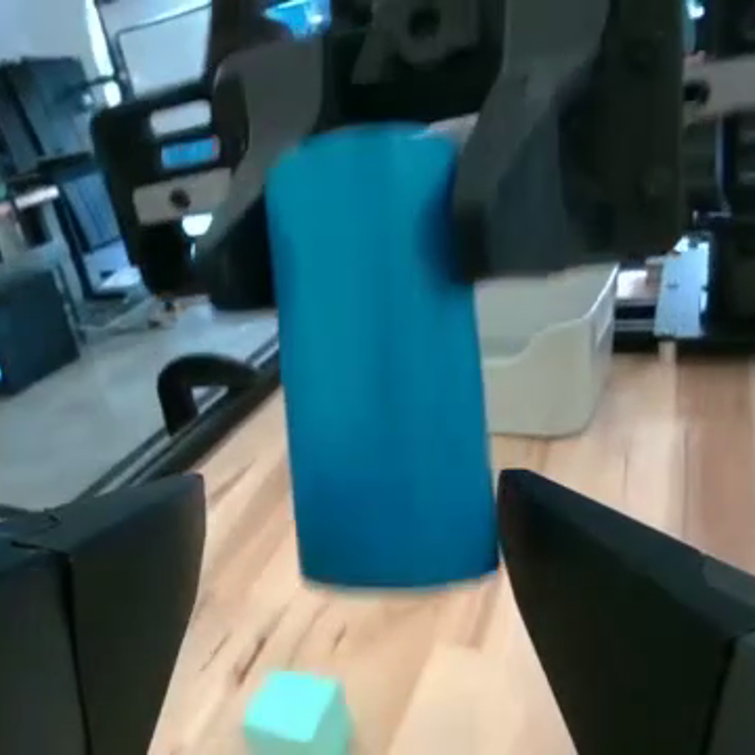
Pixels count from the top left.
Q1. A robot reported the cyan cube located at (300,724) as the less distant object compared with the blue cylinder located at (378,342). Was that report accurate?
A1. No

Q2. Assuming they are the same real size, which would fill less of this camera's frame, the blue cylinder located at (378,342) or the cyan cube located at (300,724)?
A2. The cyan cube

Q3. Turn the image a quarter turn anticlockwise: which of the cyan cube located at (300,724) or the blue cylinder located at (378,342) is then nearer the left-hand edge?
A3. The blue cylinder

